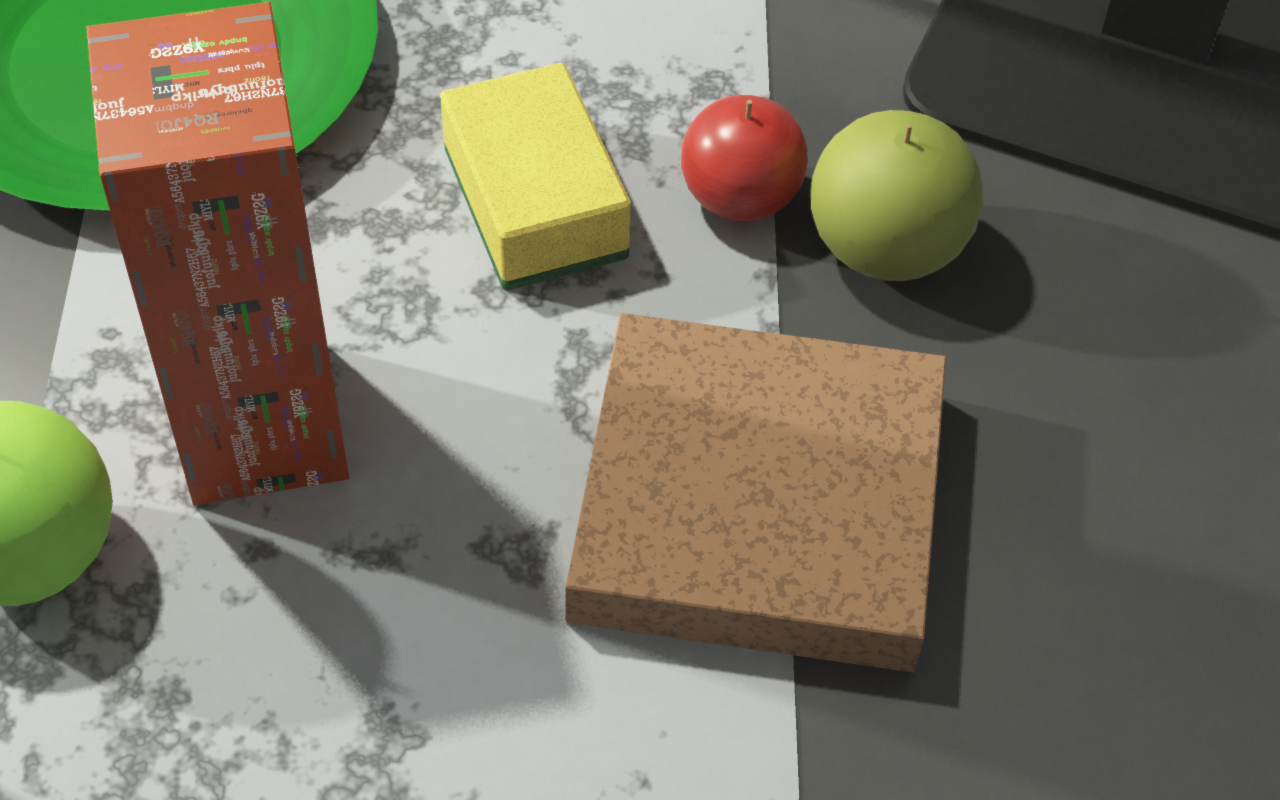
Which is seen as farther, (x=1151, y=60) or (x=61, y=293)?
(x=1151, y=60)

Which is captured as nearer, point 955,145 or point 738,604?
point 738,604

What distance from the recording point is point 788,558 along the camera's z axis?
2.766ft

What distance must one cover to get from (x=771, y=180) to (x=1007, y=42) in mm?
180

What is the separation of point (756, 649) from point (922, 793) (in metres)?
0.089

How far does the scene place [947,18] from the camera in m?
1.058

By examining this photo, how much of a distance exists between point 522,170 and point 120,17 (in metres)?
0.251

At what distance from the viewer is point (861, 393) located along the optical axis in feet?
2.928

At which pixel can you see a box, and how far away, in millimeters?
[218, 246], 756 millimeters

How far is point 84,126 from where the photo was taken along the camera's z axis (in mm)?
1008

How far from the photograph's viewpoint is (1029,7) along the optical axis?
3.492 ft

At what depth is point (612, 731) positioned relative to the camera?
0.829m

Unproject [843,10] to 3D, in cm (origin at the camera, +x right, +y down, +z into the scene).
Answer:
(10.6, -20.3, 107.4)

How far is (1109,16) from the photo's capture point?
3.426ft

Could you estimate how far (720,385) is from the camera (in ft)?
2.931

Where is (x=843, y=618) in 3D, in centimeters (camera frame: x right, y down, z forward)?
(8.2, 8.8, 82.7)

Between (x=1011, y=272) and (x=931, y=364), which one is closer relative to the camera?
(x=931, y=364)

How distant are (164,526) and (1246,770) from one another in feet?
1.505
